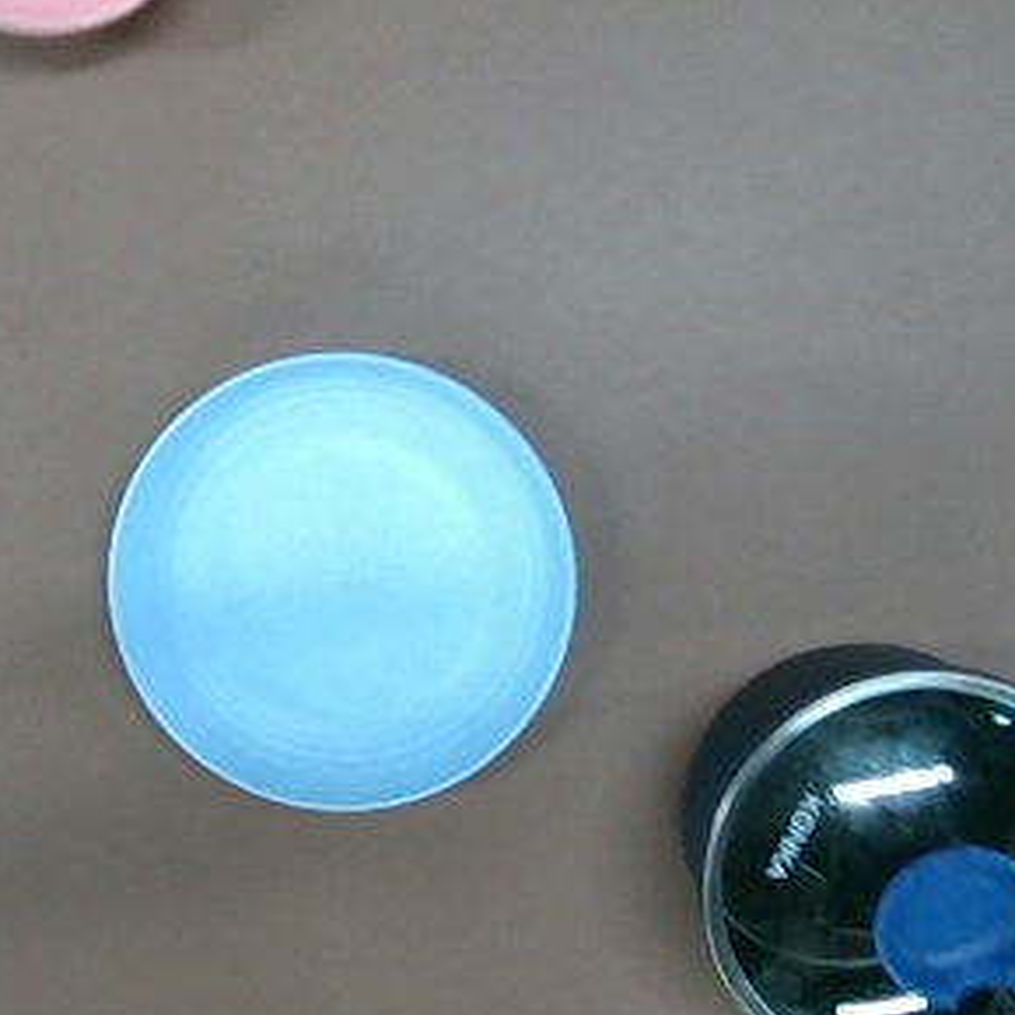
object width the blue plate - 20.0 centimetres
